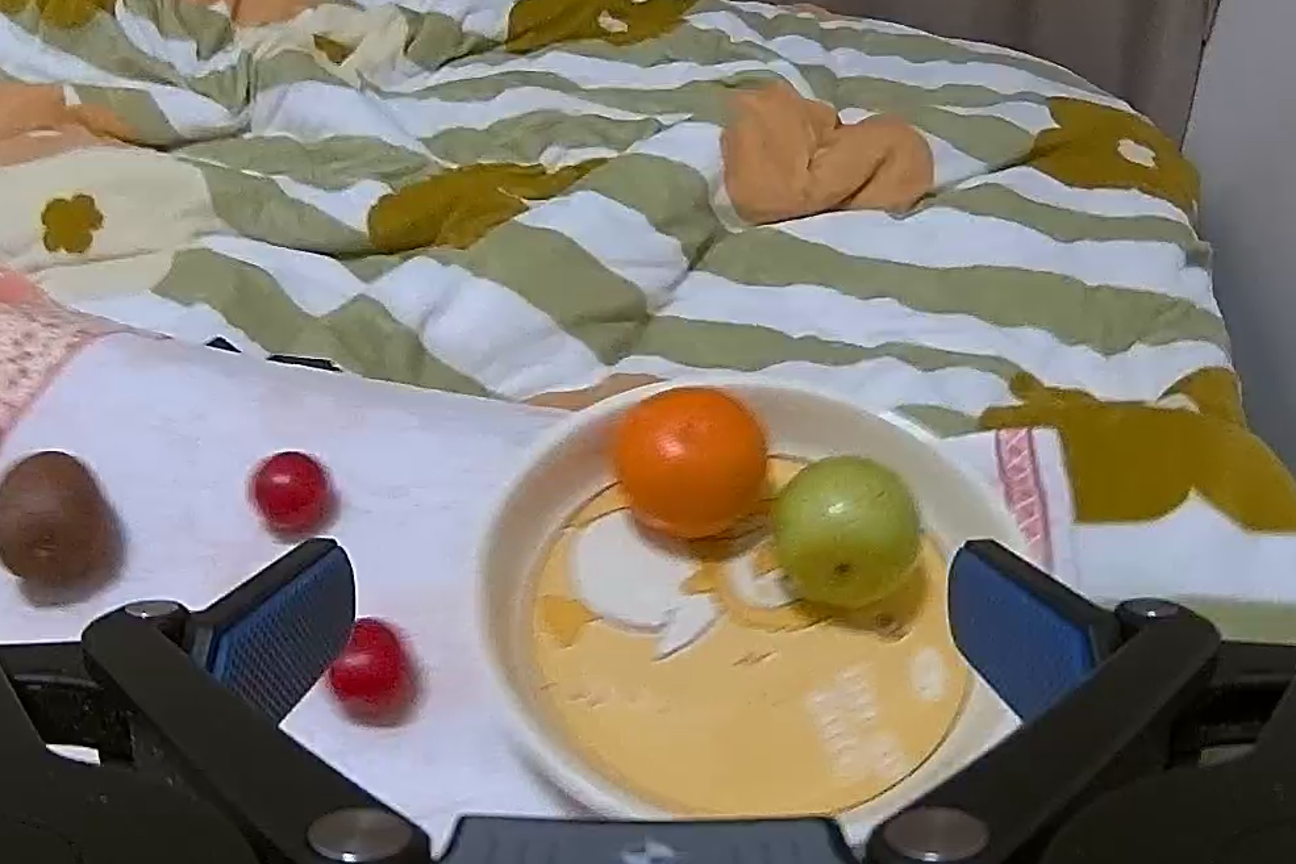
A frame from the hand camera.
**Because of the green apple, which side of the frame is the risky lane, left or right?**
right

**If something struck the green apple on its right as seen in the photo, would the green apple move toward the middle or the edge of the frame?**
the middle

